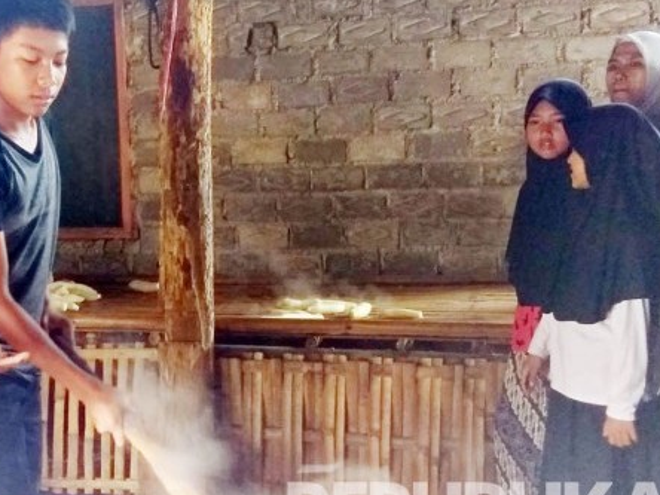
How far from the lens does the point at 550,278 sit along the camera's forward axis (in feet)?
11.6

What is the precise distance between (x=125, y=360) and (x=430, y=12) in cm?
331

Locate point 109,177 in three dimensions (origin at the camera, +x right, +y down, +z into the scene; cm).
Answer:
(-172, -55, 643)

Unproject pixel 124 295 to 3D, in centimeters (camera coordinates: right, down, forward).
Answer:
(-140, 32, 561)

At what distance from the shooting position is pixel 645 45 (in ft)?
13.8

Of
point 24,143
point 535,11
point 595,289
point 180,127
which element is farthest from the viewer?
point 535,11

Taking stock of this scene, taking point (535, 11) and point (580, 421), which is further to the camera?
point (535, 11)

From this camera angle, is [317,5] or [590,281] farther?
[317,5]

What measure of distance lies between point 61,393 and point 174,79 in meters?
2.06

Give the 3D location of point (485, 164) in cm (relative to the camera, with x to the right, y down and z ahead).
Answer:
(110, -59, 622)

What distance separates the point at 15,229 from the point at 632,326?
226 centimetres

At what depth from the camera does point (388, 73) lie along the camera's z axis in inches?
244

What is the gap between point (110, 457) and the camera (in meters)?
4.84

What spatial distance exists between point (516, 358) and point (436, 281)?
228 cm

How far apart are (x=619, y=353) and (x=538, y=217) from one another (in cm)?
71

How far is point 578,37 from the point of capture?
20.0 feet

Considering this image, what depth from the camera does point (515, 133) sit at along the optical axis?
244 inches

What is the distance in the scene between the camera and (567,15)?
6.10 m

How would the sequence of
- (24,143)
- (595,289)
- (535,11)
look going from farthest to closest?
(535,11)
(595,289)
(24,143)

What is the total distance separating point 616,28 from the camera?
19.9 feet

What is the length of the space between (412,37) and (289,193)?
1419 millimetres

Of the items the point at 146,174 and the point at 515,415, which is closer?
the point at 515,415

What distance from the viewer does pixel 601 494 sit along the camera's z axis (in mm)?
3483
